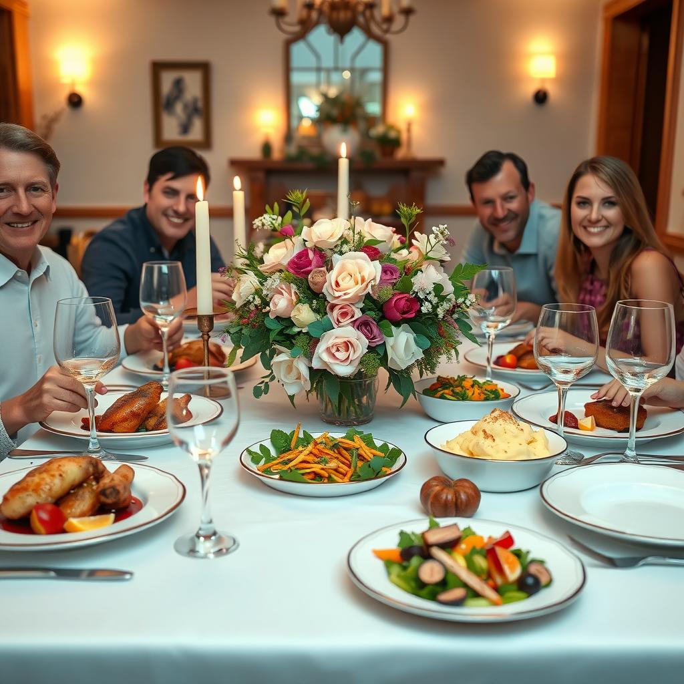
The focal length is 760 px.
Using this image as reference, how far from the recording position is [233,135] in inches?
243

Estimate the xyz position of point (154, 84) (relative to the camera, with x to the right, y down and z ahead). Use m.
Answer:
(-1.50, -2.06, 6.07)

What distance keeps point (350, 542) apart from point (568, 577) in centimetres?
27

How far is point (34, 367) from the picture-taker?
1817 mm

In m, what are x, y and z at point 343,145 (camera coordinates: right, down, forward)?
(0.00, -0.40, 1.54)

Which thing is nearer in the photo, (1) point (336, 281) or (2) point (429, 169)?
(1) point (336, 281)

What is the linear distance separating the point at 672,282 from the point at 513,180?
3.65 feet

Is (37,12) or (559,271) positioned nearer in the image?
(559,271)

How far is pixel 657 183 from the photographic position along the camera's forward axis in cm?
550

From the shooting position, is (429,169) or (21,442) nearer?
(21,442)

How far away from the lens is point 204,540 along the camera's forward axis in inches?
36.6

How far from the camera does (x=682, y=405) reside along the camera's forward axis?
4.59ft

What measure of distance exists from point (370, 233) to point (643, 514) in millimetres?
657

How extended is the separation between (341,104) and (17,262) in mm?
4499

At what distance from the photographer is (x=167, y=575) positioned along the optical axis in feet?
2.85

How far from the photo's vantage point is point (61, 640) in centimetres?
74

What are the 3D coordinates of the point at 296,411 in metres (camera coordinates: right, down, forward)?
(-0.09, 0.14, 1.51)

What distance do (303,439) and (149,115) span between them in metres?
5.56

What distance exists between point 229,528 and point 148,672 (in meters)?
0.27

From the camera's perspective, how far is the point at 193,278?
309 centimetres

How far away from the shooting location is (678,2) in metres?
4.38

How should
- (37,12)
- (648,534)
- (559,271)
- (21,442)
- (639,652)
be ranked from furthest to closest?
1. (37,12)
2. (559,271)
3. (21,442)
4. (648,534)
5. (639,652)

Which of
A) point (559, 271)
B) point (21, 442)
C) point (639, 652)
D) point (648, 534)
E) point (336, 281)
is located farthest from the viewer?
point (559, 271)
